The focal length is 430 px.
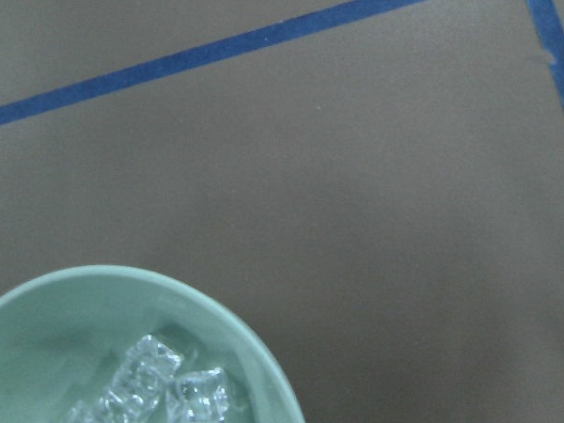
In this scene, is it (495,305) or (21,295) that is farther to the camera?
(495,305)

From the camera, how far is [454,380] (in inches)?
6.63

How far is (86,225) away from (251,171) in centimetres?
8.3

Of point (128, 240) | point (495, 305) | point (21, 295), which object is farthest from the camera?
point (128, 240)

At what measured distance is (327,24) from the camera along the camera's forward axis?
19.5 cm

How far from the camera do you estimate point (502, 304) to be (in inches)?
6.65

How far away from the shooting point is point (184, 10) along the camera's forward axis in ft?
0.681

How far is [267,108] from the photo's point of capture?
0.194 meters

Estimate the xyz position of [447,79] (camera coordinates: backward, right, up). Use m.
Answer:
(-0.183, 0.069, 0.055)

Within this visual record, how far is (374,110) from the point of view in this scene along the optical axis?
18.6 cm

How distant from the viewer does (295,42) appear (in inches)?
7.72

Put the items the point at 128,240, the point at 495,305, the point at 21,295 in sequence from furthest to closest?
1. the point at 128,240
2. the point at 495,305
3. the point at 21,295

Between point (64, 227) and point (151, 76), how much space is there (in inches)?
3.25

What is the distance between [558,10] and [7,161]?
25.9 cm

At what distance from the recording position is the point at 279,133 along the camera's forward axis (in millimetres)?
192

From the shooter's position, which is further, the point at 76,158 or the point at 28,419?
the point at 76,158

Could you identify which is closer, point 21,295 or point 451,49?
point 21,295

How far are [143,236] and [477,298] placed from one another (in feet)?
0.472

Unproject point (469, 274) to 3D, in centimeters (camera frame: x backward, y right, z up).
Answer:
(-17.2, 7.4, -2.5)

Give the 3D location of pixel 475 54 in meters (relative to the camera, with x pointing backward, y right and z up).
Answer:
(-0.182, 0.081, 0.065)

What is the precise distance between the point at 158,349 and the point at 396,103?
0.466 ft

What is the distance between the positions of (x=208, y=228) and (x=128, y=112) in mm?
70

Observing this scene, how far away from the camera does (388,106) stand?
18.6 cm
